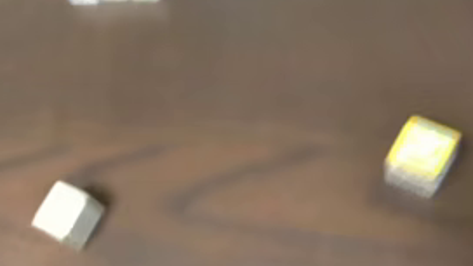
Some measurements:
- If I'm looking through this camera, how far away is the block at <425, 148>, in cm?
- approx. 32.7cm
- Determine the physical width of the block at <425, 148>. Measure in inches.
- approx. 1.3in
